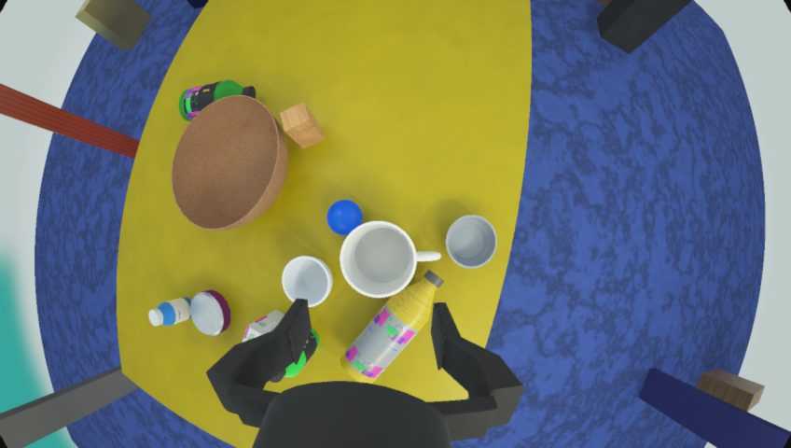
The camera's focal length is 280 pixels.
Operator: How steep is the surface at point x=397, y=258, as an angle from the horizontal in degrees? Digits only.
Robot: 0
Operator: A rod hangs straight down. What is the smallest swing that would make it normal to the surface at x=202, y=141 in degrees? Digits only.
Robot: 73
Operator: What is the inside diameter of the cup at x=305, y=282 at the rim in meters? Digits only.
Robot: 0.070
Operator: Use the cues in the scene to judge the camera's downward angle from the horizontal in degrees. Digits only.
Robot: 87
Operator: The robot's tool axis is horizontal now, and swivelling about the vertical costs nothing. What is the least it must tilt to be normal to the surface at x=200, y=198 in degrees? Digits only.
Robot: 23
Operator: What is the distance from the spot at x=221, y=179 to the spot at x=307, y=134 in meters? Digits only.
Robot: 0.200
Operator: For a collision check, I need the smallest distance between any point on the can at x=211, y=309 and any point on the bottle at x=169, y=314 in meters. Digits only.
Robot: 0.015
